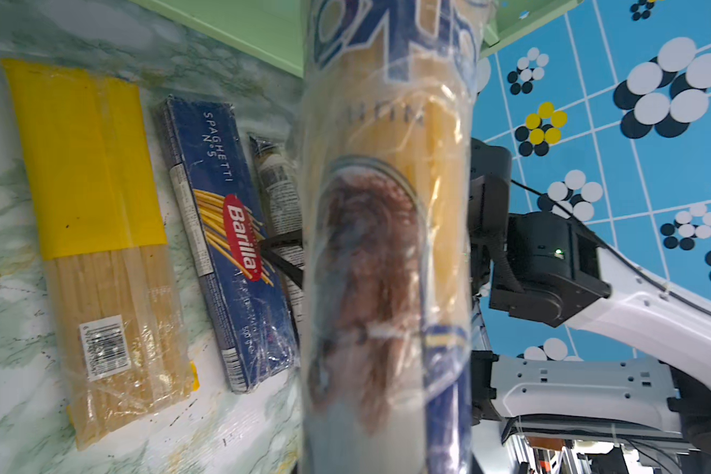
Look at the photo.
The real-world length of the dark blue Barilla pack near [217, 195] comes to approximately 26.6 centimetres.
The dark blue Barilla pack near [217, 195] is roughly 7.7 centimetres across.
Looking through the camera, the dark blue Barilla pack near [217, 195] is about 35.1 centimetres away.
